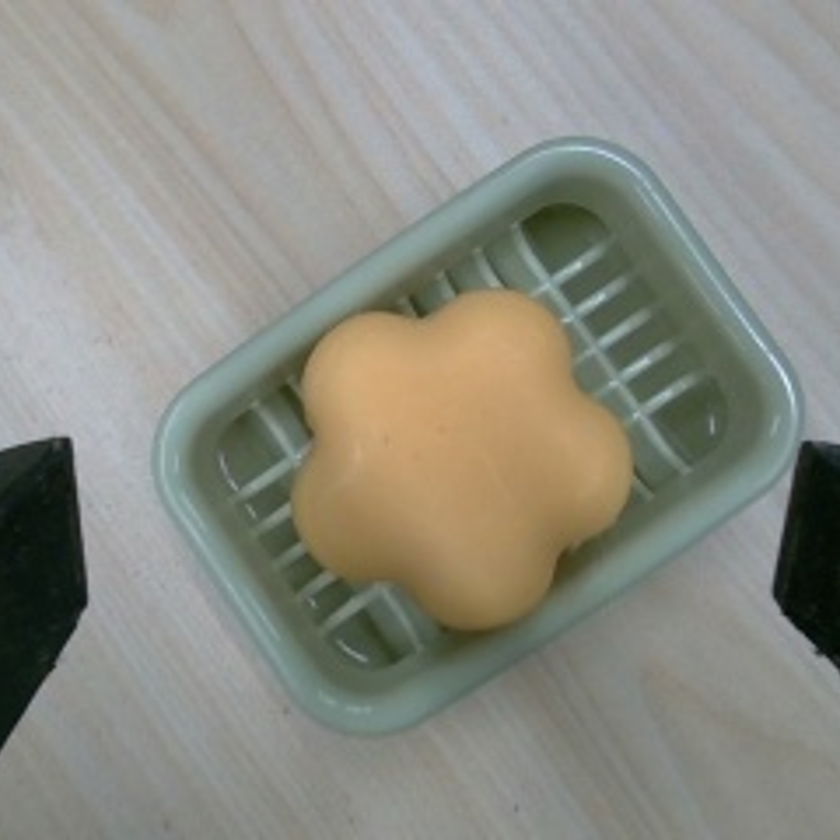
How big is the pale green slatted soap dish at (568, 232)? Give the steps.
True span ≈ 12.2 cm
Edges: (233, 601), (723, 269)
Span in the image = √((723 - 233)² + (601 - 269)²) = 592 px
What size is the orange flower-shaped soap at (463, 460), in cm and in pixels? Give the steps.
True span ≈ 6.0 cm
Edges: (463, 295), (463, 628)
Span in the image = 628 - 295 = 333 px
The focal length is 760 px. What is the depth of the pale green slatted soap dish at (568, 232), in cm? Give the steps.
Distance = focal length · true span / span in the image = 760 · 12.2 / 592 = 15.7 cm
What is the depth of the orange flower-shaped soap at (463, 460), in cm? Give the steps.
Distance = focal length · true span / span in the image = 760 · 6.0 / 333 = 13.7 cm
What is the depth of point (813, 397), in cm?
18.3
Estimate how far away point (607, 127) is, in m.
0.187
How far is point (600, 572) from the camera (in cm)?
15.4
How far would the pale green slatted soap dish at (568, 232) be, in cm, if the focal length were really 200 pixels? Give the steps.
Distance = focal length · true span / span in the image = 200 · 12.2 / 592 = 4.1 cm
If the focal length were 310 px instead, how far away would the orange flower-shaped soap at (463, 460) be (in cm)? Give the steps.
Distance = focal length · true span / span in the image = 310 · 6.0 / 333 = 5.6 cm
